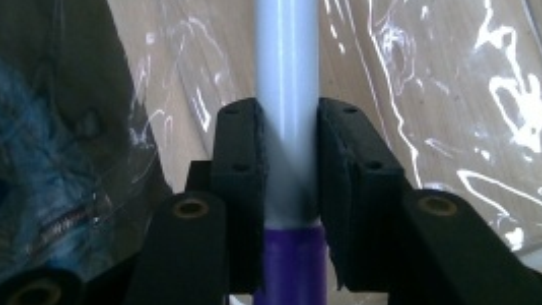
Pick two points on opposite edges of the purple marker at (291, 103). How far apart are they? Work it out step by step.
Physical size ≈ 1.4 cm
Edge pixels: (260, 103), (317, 103)
Size in the image = 317 - 260 = 57 px
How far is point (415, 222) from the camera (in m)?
0.07
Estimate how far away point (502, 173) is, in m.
0.24
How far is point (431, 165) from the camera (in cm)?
24.5
